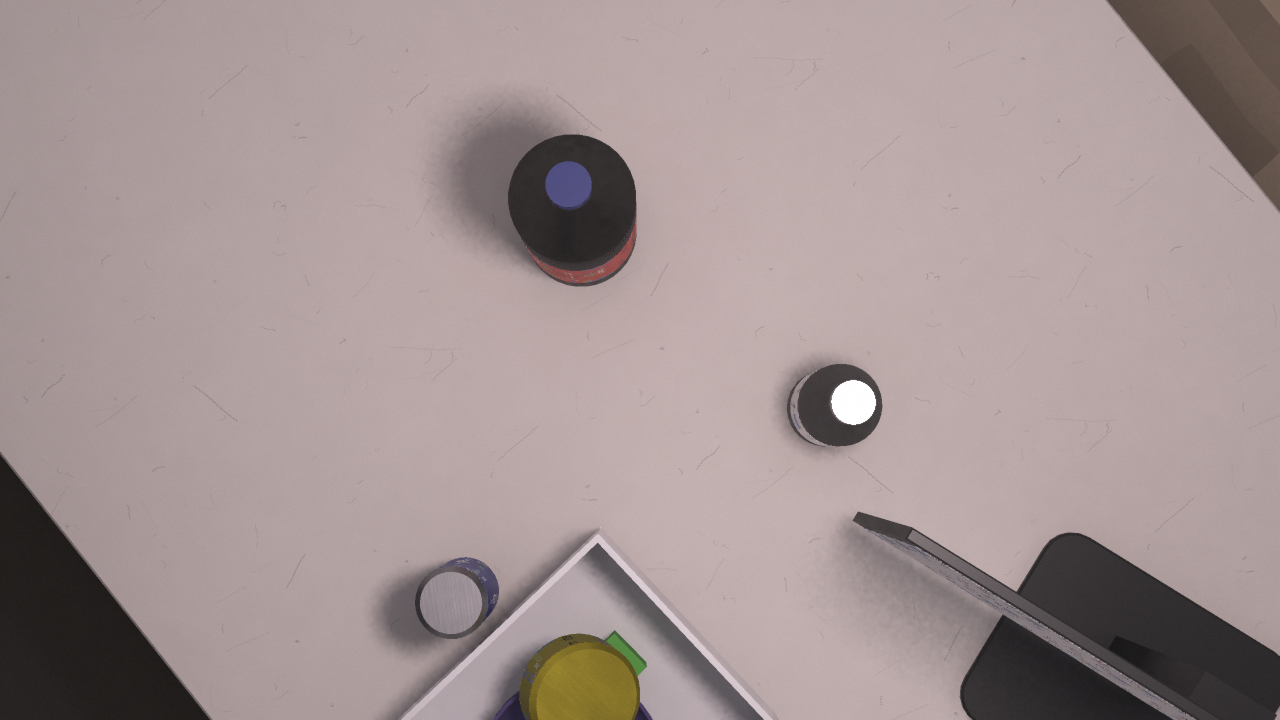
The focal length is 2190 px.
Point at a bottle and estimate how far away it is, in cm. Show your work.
Location: (835, 406)
Edges: (834, 364), (834, 445)
Apparent size = 445 - 364 = 81 px
Physical size: about 5.8 cm
Distance from the camera = focal length * physical size / apparent size = 2190 * 5.8 / 81 = 156.8 cm
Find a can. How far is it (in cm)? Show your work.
Location: (456, 597)
Edges: (431, 572), (482, 622)
Apparent size = sqrt((482 - 431)^2 + (622 - 572)^2) = 71 px
Physical size: about 5.1 cm
Distance from the camera = focal length * physical size / apparent size = 2190 * 5.1 / 71 = 157.3 cm
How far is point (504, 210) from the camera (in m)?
1.732
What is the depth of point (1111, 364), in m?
1.727
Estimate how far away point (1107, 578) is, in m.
1.711
